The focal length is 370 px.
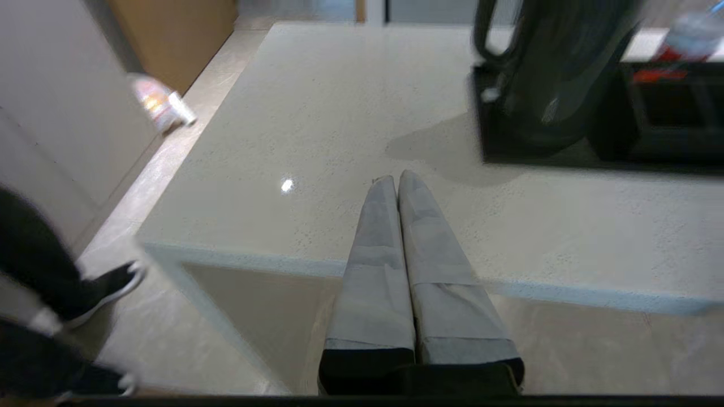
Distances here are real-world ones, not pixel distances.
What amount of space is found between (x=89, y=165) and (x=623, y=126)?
5.933 feet

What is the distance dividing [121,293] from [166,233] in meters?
1.139

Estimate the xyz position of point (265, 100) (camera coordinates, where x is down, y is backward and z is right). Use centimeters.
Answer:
(-19.0, -63.3, -17.0)

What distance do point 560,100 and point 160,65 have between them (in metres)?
2.176

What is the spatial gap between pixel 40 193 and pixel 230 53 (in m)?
1.687

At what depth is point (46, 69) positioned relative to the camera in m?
1.315

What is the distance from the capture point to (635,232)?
435 mm

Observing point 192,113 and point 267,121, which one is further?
point 192,113

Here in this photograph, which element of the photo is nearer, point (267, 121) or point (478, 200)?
point (478, 200)

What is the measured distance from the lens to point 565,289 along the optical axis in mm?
400

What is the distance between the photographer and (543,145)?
532mm

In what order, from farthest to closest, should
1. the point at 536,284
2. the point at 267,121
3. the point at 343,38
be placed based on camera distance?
1. the point at 343,38
2. the point at 267,121
3. the point at 536,284

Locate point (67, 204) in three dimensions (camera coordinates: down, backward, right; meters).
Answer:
(-0.022, -1.413, -1.155)

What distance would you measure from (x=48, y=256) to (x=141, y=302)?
1.240ft

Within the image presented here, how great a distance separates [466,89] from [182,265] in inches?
20.50

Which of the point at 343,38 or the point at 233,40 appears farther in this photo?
the point at 233,40

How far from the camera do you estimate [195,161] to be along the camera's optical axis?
0.545 metres

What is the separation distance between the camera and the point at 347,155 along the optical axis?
0.537 meters

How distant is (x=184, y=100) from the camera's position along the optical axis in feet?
7.368

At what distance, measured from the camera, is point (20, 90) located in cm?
123.5

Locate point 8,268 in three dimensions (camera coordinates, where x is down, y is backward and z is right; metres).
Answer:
(0.155, -0.980, -0.959)

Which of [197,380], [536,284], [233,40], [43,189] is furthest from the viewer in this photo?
[233,40]

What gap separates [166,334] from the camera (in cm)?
127.8
